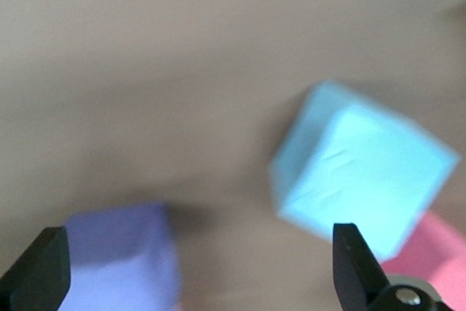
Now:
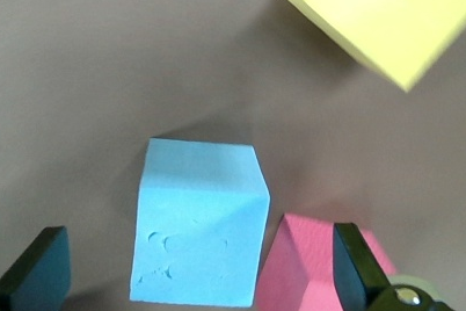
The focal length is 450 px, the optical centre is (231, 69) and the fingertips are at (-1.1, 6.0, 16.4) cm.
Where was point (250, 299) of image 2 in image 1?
[394, 252]
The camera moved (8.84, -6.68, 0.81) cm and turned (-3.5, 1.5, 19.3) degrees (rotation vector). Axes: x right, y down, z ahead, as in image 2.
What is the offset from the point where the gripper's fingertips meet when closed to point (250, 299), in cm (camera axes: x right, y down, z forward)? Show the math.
In image 1: (394, 252)
Lens distortion: small
Without the rotation = (394, 252) rotated by (3.5, -1.5, -19.3) degrees = (423, 160)
Disparity in x = 423 - 250 = 173 px
Pixels from centre = 423 - 231 = 192 px
Depth = (focal length × move right - pixels from centre × move ahead) / disparity = (450 × 8.84 - 192 × 0.81) / 173 = (3978 - 155.52) / 173 = 3822.48 / 173 = 22.1 cm
Right of the camera = (x - centre x) × depth / focal length = (250 - 231) × 22.1 / 450 = 0.9 cm
Down from the camera = (y - centre y) × depth / focal length = (299 - 69) × 22.1 / 450 = 11.3 cm
Offset = (right, down, depth) - fingertips = (0.9, 11.3, 22.1) - (-1.1, 6.0, 16.4) = (2.0, 5.3, 5.7) cm
If I closed now, would that point be between the fingertips? no
